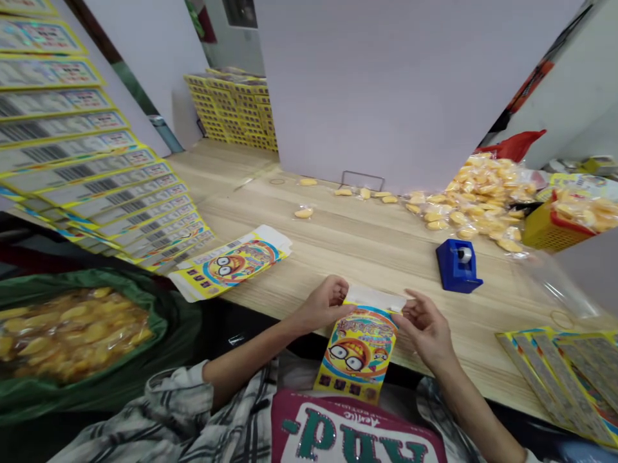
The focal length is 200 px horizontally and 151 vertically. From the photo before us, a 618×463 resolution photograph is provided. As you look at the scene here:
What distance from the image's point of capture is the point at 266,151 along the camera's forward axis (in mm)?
957

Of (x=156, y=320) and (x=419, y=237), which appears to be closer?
(x=419, y=237)

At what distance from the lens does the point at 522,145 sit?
83.9cm

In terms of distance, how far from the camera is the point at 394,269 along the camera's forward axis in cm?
44.8

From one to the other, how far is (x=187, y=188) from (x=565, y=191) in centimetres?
91.5

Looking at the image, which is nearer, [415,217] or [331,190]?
[415,217]

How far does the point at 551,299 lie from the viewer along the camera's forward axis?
1.218ft

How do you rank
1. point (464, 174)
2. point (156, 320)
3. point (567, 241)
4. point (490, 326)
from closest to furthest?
point (490, 326)
point (567, 241)
point (464, 174)
point (156, 320)

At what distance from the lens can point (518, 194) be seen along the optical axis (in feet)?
1.950

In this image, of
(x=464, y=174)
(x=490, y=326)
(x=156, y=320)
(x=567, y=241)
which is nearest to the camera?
(x=490, y=326)

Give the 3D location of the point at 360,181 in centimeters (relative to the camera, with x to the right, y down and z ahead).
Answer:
(18.1, -23.1, 67.6)

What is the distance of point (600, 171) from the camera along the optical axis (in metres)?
1.134

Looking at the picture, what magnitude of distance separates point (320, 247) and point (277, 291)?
16.4 centimetres

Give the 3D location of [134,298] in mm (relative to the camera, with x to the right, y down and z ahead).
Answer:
(-544, 283, 756)

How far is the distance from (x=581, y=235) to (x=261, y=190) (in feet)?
2.942

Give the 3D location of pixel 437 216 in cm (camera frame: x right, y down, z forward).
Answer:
(38.8, -6.2, 55.1)

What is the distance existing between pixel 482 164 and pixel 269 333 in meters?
0.903

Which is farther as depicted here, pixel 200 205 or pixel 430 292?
pixel 200 205

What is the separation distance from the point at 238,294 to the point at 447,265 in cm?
46.0

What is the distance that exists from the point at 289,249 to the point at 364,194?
363 mm

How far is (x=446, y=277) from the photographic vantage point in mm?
405

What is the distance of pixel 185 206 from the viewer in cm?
46.1

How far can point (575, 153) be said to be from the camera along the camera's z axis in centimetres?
113.3
